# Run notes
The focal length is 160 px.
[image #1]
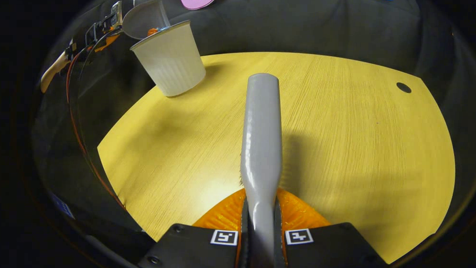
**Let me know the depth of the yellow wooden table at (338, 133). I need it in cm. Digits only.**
20.5

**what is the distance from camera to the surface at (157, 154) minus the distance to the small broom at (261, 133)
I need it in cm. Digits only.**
16.0

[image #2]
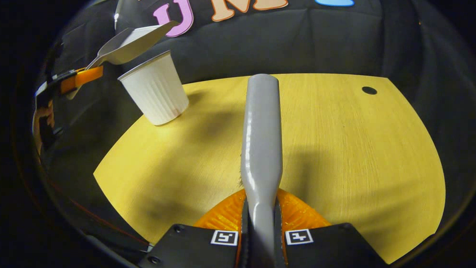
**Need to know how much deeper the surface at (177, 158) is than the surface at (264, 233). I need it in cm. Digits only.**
22.6

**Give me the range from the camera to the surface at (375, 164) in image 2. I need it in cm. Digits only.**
17.9

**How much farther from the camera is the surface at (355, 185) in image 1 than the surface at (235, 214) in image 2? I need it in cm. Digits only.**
5.7

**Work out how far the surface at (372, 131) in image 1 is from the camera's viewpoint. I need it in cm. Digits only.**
18.7

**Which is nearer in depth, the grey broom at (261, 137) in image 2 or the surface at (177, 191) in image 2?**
grey broom at (261, 137) in image 2

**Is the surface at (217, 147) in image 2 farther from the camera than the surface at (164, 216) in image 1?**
yes

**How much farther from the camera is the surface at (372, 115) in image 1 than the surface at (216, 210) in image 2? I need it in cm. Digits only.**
10.8

